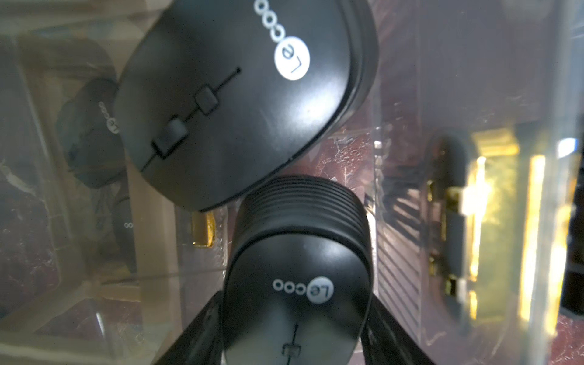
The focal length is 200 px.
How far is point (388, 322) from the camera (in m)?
0.070
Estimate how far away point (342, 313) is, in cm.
7.3
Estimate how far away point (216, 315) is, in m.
0.075
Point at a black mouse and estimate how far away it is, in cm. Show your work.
Position in the image: (299, 278)
Edges: (227, 270), (371, 270)
Size in pixels = 371 - 227 = 144 px
Real size ~ 5.3 cm
Distance from the camera = focal length * real size / size in pixels = 200 * 5.3 / 144 = 7.4 cm
